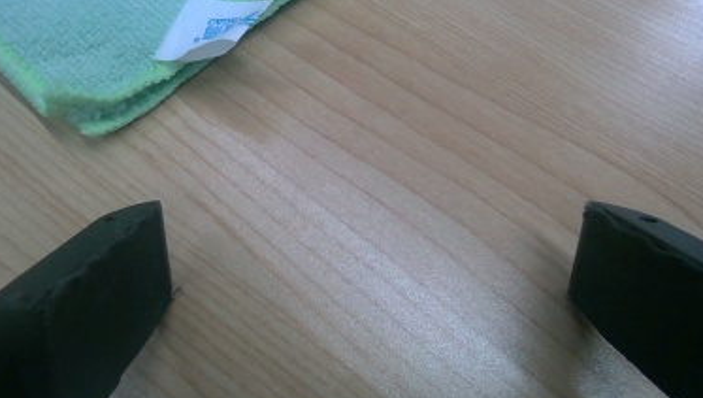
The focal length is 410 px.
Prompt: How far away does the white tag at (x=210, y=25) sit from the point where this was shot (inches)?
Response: 4.3in.

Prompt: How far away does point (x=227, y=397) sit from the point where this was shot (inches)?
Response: 3.4in.

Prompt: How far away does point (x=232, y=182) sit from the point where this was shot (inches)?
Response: 4.2in.

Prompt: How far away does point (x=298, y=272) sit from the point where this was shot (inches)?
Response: 3.9in.

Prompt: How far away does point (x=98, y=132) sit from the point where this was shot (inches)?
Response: 4.3in.

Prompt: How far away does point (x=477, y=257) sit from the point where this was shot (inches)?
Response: 4.0in.

